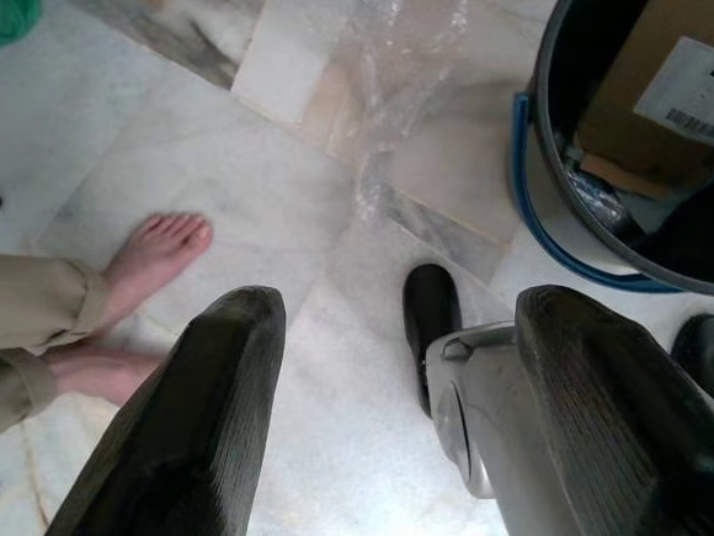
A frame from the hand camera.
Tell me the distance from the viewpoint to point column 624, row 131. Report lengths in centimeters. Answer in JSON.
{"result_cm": 54.8}

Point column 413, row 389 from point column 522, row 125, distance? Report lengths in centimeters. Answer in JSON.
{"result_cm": 37.6}

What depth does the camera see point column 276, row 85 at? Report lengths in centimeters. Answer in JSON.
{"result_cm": 66.7}

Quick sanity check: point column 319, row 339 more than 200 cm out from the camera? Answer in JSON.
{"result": false}

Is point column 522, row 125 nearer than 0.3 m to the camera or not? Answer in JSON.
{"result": false}

